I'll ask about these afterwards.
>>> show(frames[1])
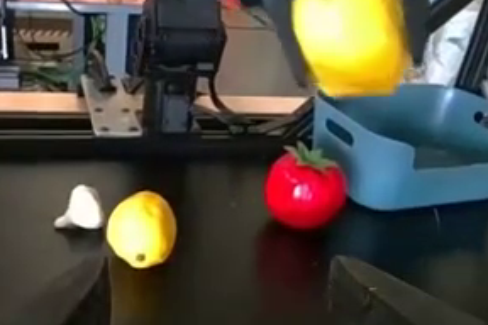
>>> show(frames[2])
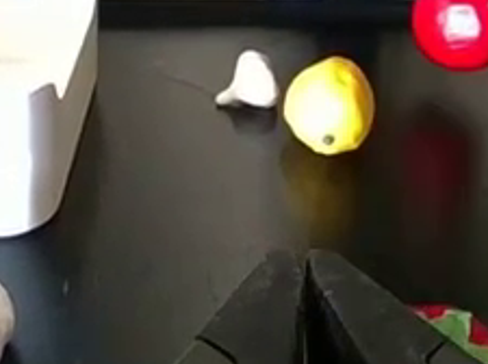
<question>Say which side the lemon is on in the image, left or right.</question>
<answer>Right.</answer>
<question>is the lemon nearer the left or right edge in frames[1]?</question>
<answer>Left.</answer>
